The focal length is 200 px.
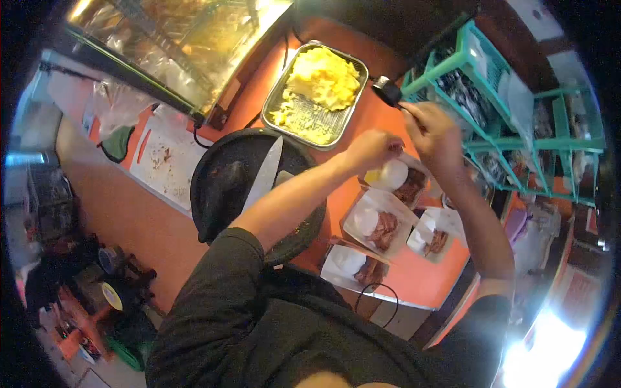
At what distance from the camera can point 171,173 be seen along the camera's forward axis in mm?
483

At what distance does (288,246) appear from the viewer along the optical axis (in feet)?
1.558

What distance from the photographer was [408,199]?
525 mm

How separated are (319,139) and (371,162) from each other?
0.197 metres

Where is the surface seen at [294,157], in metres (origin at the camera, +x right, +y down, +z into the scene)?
(-0.033, -0.101, 0.475)

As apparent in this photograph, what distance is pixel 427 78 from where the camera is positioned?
0.335 metres

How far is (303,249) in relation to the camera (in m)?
0.491

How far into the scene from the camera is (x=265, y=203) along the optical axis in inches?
11.87

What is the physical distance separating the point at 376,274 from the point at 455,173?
385mm

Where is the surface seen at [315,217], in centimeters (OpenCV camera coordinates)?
(1.7, 4.6, 49.0)

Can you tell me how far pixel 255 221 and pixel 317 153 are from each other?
0.256m

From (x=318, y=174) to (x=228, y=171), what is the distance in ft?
0.767

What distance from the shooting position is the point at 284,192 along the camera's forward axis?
30.9cm

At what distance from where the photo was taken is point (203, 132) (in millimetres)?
448

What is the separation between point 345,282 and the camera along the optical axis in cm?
54.5

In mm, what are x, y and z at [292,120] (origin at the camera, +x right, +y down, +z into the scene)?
(-44, -211, 507)
